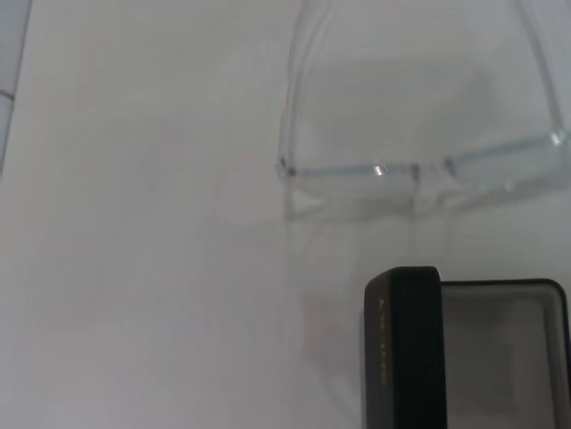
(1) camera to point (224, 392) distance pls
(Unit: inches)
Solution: The range from the camera to point (224, 392) is 11.7 inches.
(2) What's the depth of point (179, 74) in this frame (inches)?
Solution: The depth at point (179, 74) is 14.5 inches.
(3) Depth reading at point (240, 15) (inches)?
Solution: In this image, the depth of point (240, 15) is roughly 14.1 inches.
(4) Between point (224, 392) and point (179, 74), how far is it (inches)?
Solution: The 3D distance between point (179, 74) and point (224, 392) comes to 8.2 inches.
